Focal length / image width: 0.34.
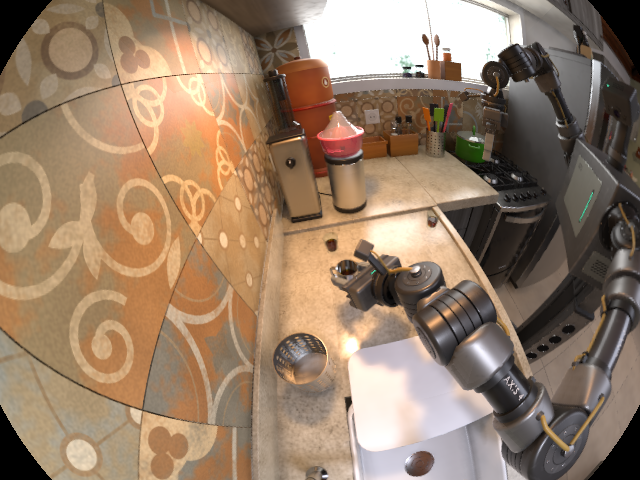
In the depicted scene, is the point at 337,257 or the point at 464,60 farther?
the point at 464,60

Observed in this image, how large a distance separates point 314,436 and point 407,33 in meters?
3.510

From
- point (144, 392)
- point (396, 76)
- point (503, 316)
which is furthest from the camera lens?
point (396, 76)

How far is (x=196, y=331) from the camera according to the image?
0.773 feet

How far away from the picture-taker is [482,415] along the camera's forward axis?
248mm

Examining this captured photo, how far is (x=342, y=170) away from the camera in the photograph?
0.663 m

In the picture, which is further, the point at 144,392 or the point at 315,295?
the point at 315,295

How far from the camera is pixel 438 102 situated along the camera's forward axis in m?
0.983

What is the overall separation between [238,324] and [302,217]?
499 mm

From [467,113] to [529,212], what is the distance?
74.0 centimetres

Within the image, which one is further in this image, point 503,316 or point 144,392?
point 503,316

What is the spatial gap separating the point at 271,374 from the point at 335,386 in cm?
14.0

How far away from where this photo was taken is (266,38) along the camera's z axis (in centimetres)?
72.7

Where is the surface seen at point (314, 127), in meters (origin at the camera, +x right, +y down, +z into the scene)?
(-0.024, -0.483, 0.846)

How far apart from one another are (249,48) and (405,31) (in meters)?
2.506

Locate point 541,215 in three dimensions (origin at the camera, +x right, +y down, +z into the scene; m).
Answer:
(1.217, -0.135, 0.740)

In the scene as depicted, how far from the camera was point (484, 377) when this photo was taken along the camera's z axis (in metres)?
0.139

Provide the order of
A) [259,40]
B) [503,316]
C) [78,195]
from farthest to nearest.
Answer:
[259,40]
[503,316]
[78,195]

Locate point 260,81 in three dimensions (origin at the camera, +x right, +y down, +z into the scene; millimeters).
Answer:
(-278, -741, 799)

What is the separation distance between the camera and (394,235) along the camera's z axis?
68.7cm

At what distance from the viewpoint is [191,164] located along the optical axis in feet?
0.937

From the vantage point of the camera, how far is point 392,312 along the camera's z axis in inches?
19.55

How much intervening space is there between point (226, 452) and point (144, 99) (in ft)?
1.601
